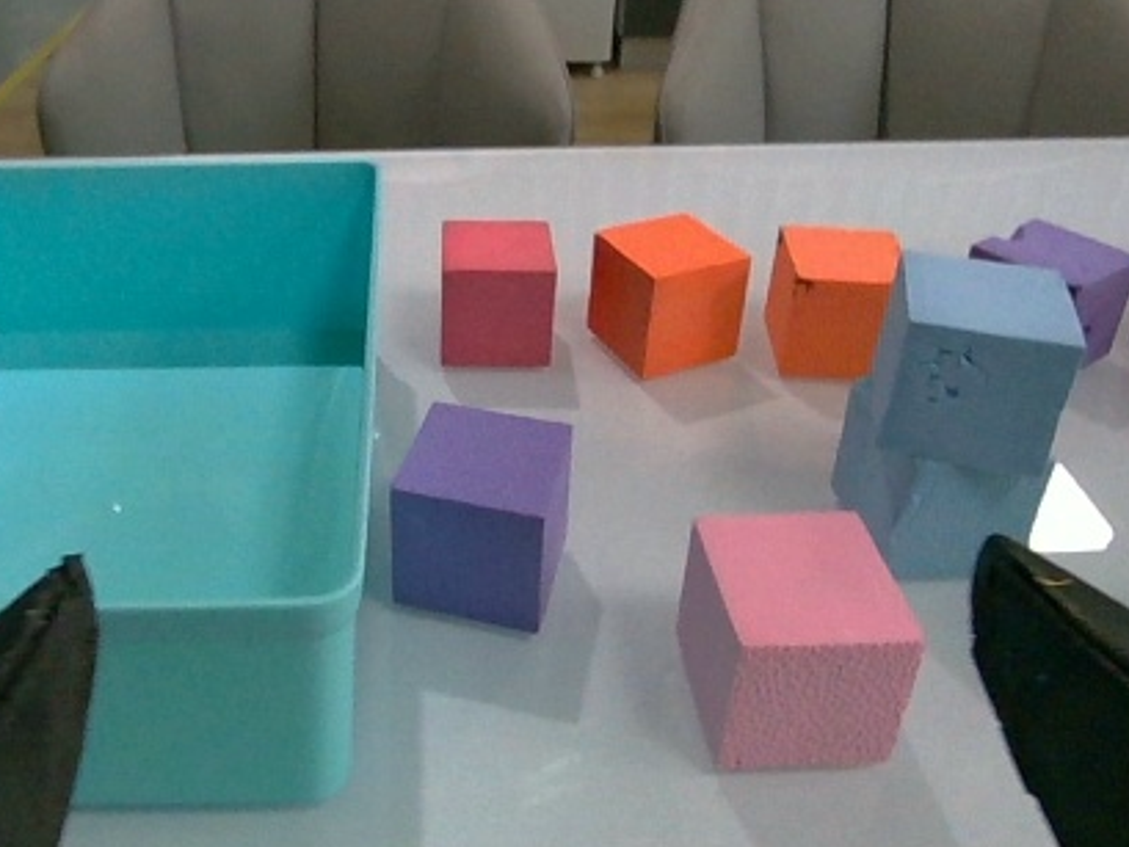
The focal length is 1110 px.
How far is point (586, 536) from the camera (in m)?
0.480
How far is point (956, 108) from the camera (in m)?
1.037
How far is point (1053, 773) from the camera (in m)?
0.088
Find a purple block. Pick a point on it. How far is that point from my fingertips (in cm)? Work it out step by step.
Where the fingertips would meet: at (499, 549), depth ≈ 10.2 cm
Purple block: at (478, 492), depth ≈ 40.6 cm
Ahead = object depth - fingertip depth = 40.6 - 10.2 = 30.4 cm
Right of the fingertips ≈ 1.9 cm
Down from the fingertips ≈ 4.3 cm
Total distance = √(ahead² + right² + down²) = √(30.4² + 1.9² + 4.3²) = 30.8 cm
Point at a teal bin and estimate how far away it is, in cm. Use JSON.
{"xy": [100, 362], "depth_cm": 59.7}
